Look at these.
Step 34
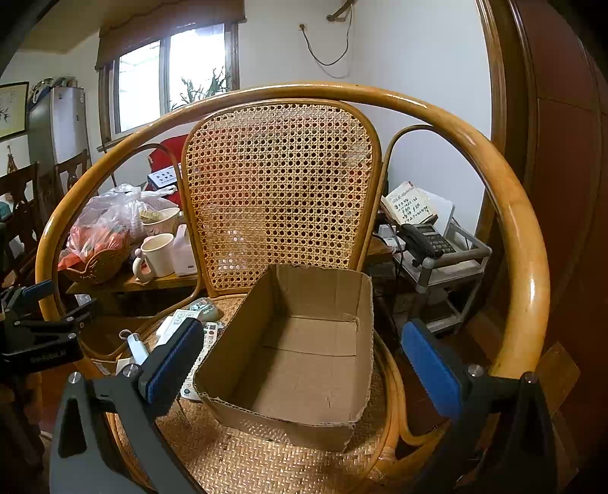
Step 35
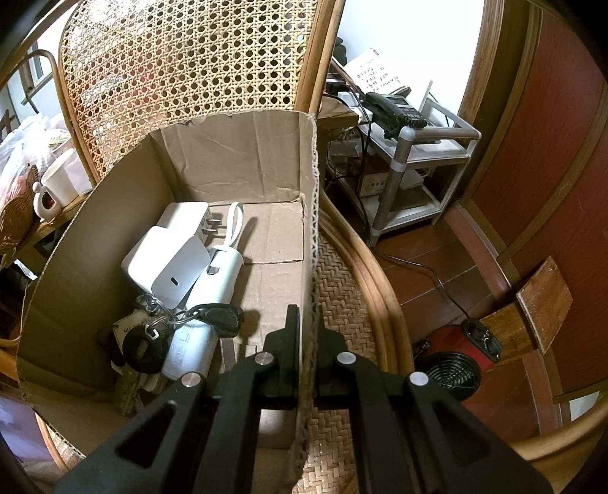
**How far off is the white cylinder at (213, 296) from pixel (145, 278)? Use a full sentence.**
Measured in 3D, the distance from pixel (145, 278) to the white cylinder at (213, 296) is 5.1 cm.

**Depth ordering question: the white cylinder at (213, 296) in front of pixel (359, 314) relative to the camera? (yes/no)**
yes

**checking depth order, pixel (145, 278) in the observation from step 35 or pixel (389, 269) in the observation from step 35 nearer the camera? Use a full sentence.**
Looking at pixel (145, 278) in the observation from step 35 and pixel (389, 269) in the observation from step 35, the camera sits closer to pixel (145, 278) in the observation from step 35.

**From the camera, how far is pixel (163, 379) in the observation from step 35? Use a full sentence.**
Pixel (163, 379) in the observation from step 35 lies at roughly 12.5 cm from the camera.

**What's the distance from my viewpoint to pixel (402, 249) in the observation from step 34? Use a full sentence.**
Along the camera's viewing axis, pixel (402, 249) in the observation from step 34 is 79.0 cm out.

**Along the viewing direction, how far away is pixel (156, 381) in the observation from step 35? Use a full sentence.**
Seen from the camera, pixel (156, 381) in the observation from step 35 lies at a depth of 12.1 cm.

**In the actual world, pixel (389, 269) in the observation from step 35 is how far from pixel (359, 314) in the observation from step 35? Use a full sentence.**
In the real scene, pixel (389, 269) in the observation from step 35 and pixel (359, 314) in the observation from step 35 are separated by 58.8 cm, point to point.

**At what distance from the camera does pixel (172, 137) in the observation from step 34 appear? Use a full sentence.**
From the lens, pixel (172, 137) in the observation from step 34 is about 173.6 cm away.

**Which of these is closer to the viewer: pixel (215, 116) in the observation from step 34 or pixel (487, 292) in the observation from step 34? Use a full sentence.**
When pixel (215, 116) in the observation from step 34 and pixel (487, 292) in the observation from step 34 are compared by distance to the camera, the closer is pixel (215, 116) in the observation from step 34.

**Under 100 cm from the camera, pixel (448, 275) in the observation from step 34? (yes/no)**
yes

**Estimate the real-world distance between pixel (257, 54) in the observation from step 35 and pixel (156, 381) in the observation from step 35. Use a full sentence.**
Going straight from pixel (257, 54) in the observation from step 35 to pixel (156, 381) in the observation from step 35 covers 30.5 cm.

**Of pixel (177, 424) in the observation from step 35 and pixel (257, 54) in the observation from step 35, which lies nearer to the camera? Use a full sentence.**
Measured from the camera, the closer of pixel (177, 424) in the observation from step 35 and pixel (257, 54) in the observation from step 35 is pixel (177, 424) in the observation from step 35.

